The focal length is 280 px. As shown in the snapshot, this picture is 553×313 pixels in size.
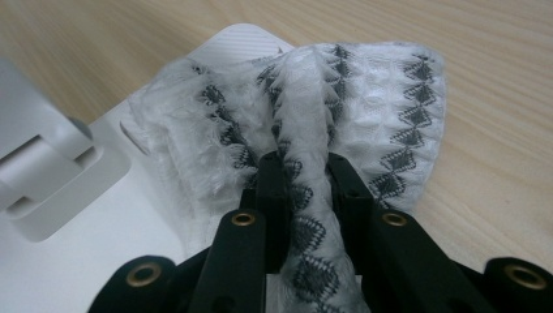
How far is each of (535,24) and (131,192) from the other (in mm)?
252

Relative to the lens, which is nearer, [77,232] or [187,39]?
[77,232]

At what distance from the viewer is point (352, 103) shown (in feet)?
0.38

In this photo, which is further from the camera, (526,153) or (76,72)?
(76,72)

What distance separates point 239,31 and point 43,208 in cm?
14.6

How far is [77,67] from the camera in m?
0.18

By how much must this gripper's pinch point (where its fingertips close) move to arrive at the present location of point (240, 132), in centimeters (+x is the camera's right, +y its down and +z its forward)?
(-2.4, -1.9, 0.6)

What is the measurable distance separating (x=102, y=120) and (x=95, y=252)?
7.8cm

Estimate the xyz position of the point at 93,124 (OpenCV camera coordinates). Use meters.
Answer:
(-0.102, -0.018, 0.157)

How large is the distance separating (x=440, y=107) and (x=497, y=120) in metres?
0.06

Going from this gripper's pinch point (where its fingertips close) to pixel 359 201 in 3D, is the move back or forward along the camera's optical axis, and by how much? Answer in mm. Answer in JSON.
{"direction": "back", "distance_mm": 36}

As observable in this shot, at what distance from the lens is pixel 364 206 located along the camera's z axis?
0.08m

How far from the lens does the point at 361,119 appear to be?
0.11m

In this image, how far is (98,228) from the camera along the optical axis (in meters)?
0.12

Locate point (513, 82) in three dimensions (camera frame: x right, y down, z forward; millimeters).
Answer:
(131, -41, 154)

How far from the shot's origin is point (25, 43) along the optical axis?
201 millimetres

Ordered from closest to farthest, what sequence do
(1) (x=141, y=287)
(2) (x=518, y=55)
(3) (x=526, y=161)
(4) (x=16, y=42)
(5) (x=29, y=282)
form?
(1) (x=141, y=287)
(5) (x=29, y=282)
(3) (x=526, y=161)
(2) (x=518, y=55)
(4) (x=16, y=42)

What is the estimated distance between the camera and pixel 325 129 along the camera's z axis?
9.9cm

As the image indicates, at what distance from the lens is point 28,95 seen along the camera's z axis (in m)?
0.10

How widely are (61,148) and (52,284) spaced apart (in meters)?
0.05

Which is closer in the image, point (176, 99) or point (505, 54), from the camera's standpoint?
point (176, 99)

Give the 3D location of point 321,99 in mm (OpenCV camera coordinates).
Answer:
(17, -21, 103)

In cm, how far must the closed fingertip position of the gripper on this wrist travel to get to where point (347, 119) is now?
3.1

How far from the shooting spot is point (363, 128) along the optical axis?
111mm

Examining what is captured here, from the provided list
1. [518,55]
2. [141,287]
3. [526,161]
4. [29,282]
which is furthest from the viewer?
[518,55]

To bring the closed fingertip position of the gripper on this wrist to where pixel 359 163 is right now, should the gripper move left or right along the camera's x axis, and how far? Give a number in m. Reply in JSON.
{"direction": "right", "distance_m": 0.023}

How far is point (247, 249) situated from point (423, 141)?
0.08 metres
